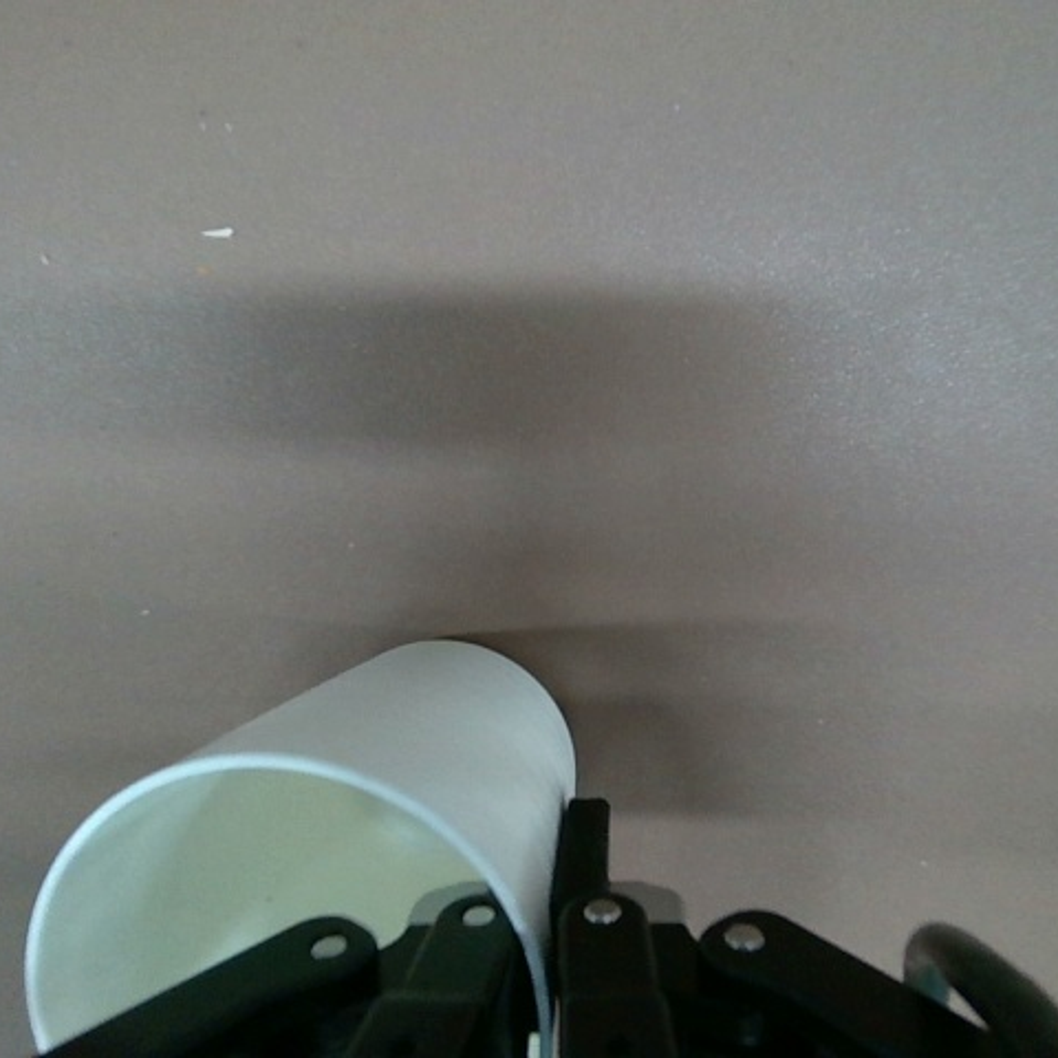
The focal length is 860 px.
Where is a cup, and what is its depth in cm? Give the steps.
Position in the image: (417, 776)
Endpoints: (61, 850), (557, 837)
Apparent size = √((557 - 61)² + (850 - 837)²) = 496 px
Real size ≈ 7.5 cm
Depth = focal length × real size / apparent size = 860 × 7.5 / 496 = 13.0 cm
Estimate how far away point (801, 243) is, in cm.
16.5
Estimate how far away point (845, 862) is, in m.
0.189
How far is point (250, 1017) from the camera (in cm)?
9.6
